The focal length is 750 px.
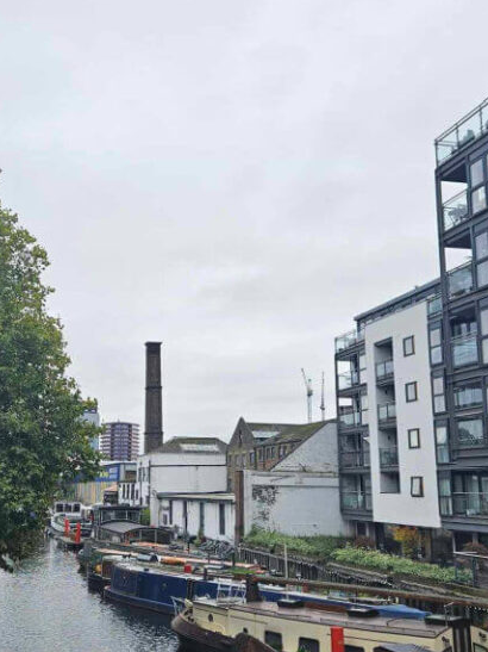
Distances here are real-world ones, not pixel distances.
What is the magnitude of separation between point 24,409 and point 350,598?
21.1 metres

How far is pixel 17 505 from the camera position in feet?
78.1

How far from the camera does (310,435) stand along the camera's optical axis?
213 feet

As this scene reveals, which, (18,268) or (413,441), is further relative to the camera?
(413,441)

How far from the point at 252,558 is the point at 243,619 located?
975 inches

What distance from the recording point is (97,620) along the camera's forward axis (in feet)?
134

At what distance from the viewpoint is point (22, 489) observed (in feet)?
78.3

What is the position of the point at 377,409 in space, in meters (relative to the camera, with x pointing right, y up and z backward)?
(9.75, -6.11, -56.56)

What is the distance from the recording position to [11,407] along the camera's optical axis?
2457 cm

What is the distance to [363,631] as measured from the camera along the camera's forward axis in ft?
90.0

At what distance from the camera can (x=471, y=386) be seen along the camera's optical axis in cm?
4138

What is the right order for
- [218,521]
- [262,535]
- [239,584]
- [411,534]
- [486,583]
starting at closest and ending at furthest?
[486,583]
[239,584]
[411,534]
[262,535]
[218,521]

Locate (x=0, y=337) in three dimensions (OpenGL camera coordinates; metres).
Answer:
(-8.10, -0.40, -24.54)

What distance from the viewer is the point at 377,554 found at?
45852mm

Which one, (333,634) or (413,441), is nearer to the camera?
(333,634)

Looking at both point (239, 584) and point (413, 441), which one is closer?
point (239, 584)

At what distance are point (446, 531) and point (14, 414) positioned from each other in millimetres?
34223

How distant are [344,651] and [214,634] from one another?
6.68m

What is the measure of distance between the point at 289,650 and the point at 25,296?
17.0m

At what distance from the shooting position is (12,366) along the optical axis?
25160 millimetres

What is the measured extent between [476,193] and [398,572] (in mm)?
19448

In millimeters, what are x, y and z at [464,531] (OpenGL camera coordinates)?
(13074, -12202, -46443)

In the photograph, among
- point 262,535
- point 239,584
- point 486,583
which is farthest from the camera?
point 262,535
